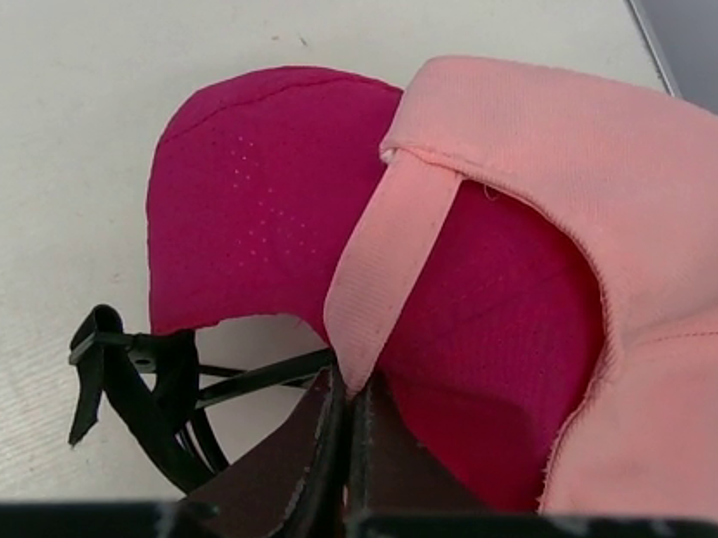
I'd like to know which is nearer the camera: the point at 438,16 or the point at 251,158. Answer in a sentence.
The point at 251,158 is nearer.
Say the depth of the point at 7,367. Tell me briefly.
0.335m from the camera.
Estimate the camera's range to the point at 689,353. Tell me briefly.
Depth: 0.175m.
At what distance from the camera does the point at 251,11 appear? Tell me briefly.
Looks like 0.412m.
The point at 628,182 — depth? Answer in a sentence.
It's about 0.162m away.
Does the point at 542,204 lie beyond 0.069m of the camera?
Yep.
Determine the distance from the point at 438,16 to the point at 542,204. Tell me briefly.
About 0.342m, straight-line.
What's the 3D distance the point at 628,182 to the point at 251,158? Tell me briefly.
approx 0.098m
